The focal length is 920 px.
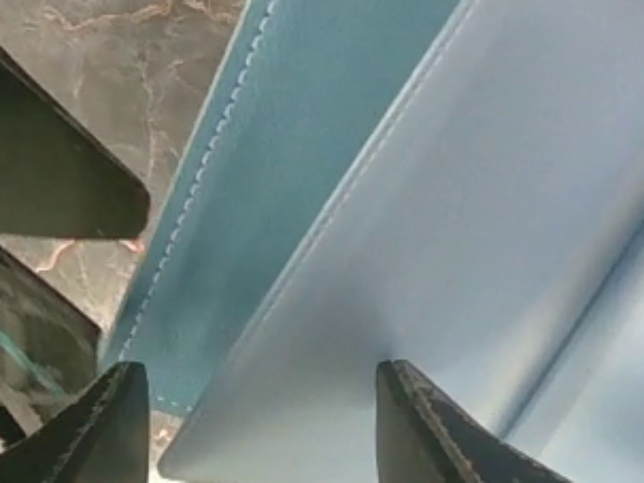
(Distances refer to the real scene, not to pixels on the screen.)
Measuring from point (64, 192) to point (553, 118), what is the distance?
0.112 metres

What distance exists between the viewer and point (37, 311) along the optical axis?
0.143 m

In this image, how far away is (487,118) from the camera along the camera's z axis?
0.463ft

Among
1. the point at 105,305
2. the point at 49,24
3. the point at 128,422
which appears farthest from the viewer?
the point at 49,24

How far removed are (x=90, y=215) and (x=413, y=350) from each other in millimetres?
90

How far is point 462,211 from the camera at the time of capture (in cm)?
14.4

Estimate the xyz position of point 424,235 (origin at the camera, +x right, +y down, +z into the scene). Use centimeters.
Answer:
(1.6, -0.1, 14.5)

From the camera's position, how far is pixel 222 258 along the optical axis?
0.513 ft

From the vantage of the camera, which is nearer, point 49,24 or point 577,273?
point 577,273

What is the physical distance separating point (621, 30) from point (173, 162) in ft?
0.416

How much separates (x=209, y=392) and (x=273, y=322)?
17 millimetres

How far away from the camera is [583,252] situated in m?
0.150

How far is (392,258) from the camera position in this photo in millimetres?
145

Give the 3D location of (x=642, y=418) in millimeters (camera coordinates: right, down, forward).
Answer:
(51, 28, 148)

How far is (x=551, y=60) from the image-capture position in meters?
0.141

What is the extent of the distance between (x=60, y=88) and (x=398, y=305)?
0.159m

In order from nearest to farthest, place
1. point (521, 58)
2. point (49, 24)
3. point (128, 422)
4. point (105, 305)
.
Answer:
1. point (128, 422)
2. point (521, 58)
3. point (105, 305)
4. point (49, 24)

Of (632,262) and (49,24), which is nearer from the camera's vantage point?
(632,262)

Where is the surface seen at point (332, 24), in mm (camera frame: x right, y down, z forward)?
(1, -34, 147)

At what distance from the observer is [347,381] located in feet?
0.497

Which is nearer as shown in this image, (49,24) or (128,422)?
(128,422)

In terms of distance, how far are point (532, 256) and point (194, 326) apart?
5.8 centimetres

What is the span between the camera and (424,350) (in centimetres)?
15.3
